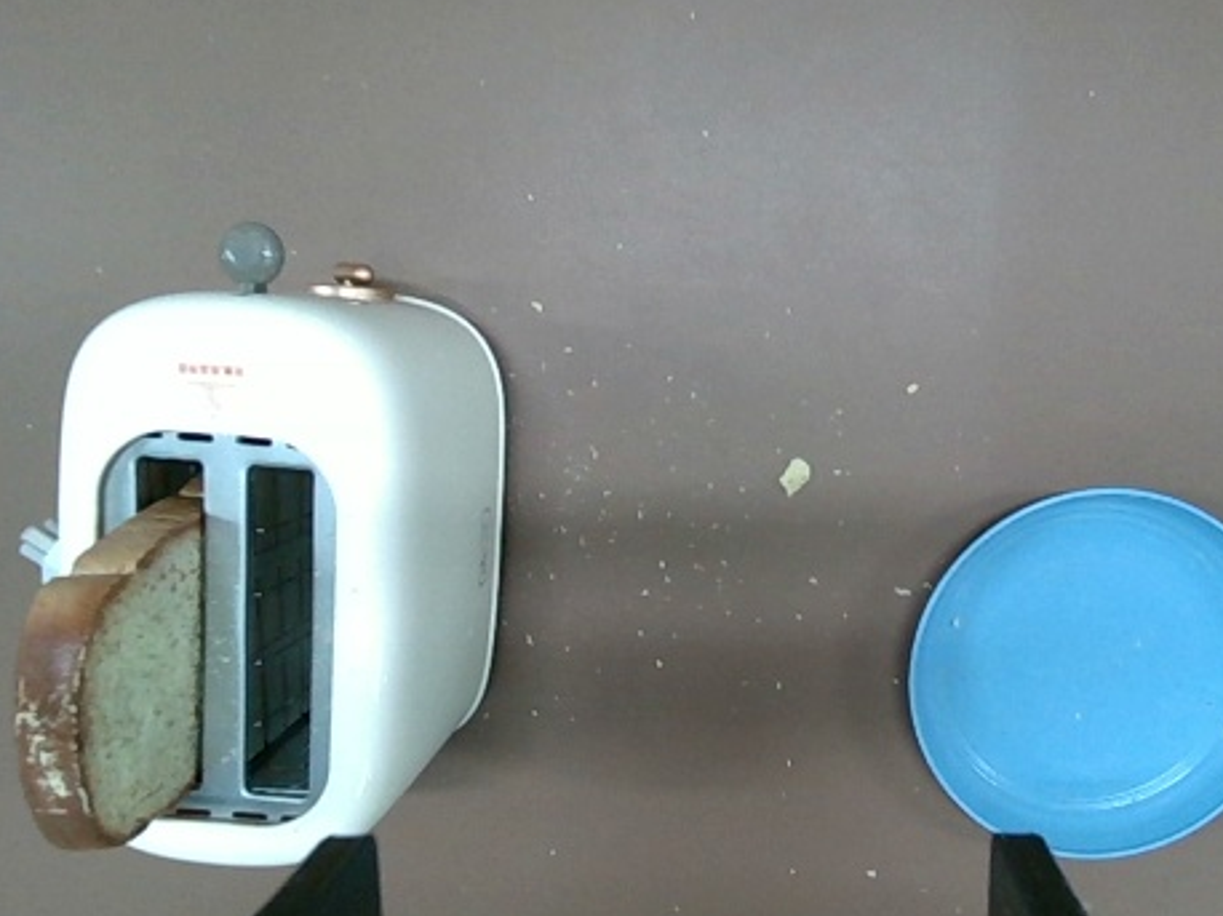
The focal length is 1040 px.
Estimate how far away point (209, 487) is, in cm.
37.9
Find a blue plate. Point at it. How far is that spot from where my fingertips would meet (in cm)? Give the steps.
Where the fingertips would meet: pixel (688, 856), depth: about 16.4 cm
Blue plate: pixel (1104, 642), depth: about 54.4 cm
Forward = object depth - fingertip depth = 54.4 - 16.4 = 38.0 cm
Right of the fingertips: about 19.5 cm
Down from the fingertips: about 3.1 cm
Total distance = sqrt(forward^2 + right^2 + down^2) = sqrt(38.0^2 + 19.5^2 + 3.1^2) = 42.8 cm
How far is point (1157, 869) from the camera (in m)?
0.567
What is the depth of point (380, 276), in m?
0.525
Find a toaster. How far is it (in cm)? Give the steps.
Pixel: (332, 415)
Edge pixels: (242, 864), (279, 240)
Size in pixels = sqrt((279 - 242)^2 + (864 - 240)^2) = 625 px
Actual size: about 24.0 cm
Depth = focal length * actual size / size in pixels = 1040 * 24.0 / 625 = 39.9 cm
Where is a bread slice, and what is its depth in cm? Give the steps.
Pixel: (113, 642)
Edge pixels: (109, 535), (109, 845)
Size in pixels = 845 - 535 = 310 px
Actual size: about 10.3 cm
Depth = focal length * actual size / size in pixels = 1040 * 10.3 / 310 = 34.6 cm
